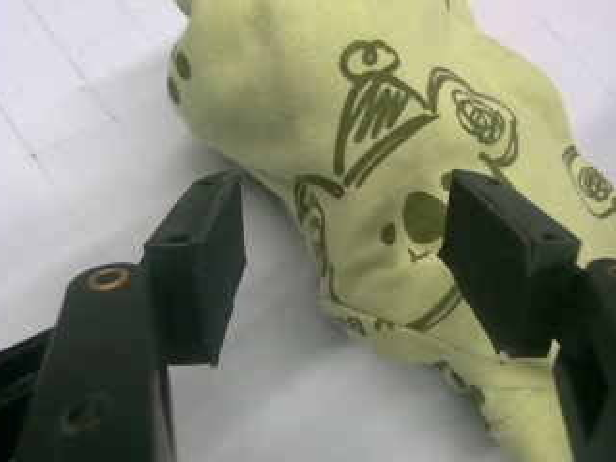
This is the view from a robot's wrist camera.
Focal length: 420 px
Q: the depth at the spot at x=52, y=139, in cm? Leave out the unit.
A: 15.3
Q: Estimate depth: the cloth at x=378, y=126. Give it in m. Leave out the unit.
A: 0.109
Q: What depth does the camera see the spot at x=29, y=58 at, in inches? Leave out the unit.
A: 6.4
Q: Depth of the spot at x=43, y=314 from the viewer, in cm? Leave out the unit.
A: 13.4
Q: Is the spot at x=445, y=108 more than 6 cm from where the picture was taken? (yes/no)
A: Yes.
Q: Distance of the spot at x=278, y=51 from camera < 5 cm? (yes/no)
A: No.
